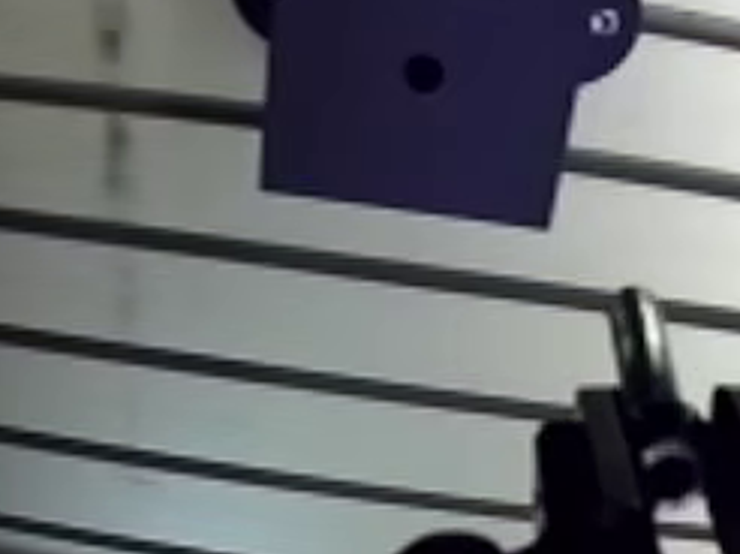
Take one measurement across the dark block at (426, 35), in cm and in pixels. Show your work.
True span ≈ 11.1 cm
Edges: (238, 10), (617, 62)
Span in the image = √((617 − 238)² + (62 − 10)²) = 383 px
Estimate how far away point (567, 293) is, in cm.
39.0
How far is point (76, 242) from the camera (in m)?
0.38
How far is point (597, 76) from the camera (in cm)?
33.1
